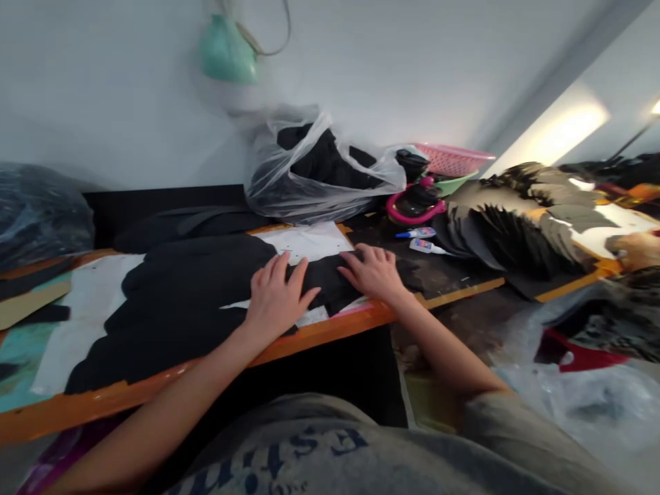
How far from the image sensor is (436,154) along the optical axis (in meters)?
0.601

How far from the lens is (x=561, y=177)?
875 millimetres

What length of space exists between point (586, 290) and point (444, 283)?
50.7 cm

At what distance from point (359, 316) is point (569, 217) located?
0.984 meters

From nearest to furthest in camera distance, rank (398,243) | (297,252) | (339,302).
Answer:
(339,302) → (297,252) → (398,243)

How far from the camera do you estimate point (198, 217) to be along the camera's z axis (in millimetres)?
488

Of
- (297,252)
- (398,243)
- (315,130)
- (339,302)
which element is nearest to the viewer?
(315,130)

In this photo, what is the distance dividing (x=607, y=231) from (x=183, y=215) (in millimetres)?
1368

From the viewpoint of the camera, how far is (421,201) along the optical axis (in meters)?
0.518

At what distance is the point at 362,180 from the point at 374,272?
0.991 feet

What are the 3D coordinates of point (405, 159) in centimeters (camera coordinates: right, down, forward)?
(18.5, -28.5, 51.6)

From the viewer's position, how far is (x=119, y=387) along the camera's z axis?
0.302 metres

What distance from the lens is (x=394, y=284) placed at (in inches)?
14.80

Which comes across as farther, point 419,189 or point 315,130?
point 419,189

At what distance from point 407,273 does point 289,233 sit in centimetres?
30.3

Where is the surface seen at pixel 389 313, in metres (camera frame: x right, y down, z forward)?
(0.115, 0.167, 0.414)

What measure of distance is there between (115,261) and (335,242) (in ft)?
1.459

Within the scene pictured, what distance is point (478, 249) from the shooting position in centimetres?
51.4

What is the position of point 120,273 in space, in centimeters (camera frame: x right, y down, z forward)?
(-38.7, 6.3, 41.5)

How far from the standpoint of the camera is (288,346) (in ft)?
1.183

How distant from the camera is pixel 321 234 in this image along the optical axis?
54.4 centimetres

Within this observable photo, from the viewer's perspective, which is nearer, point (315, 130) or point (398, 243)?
point (315, 130)
